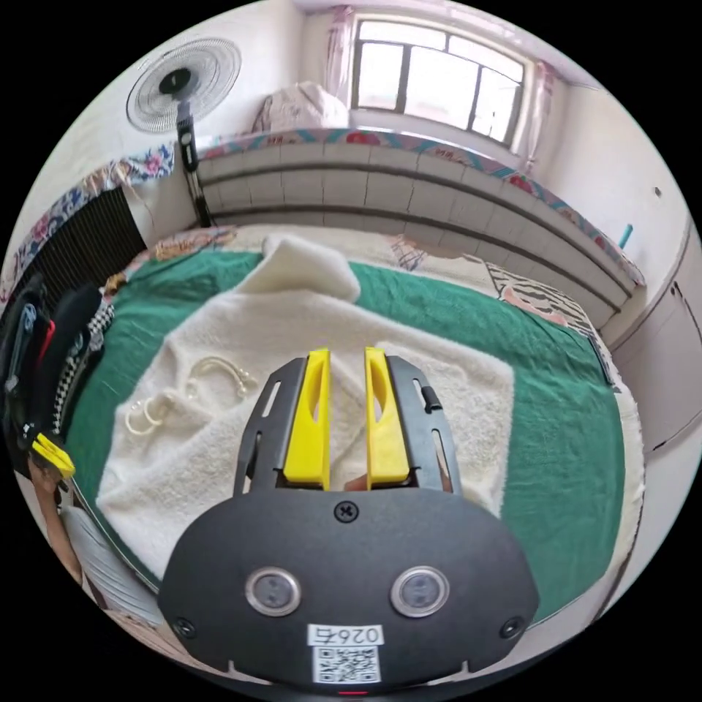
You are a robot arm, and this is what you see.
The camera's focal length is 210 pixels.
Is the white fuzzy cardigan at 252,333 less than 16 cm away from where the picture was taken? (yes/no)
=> no
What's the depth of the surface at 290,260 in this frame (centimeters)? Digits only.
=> 34.0
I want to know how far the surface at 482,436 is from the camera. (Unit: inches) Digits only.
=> 10.8
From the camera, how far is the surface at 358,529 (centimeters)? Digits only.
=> 4.1
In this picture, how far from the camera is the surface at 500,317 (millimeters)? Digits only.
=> 441
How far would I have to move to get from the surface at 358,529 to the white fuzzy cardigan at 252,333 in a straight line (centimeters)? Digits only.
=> 37.2
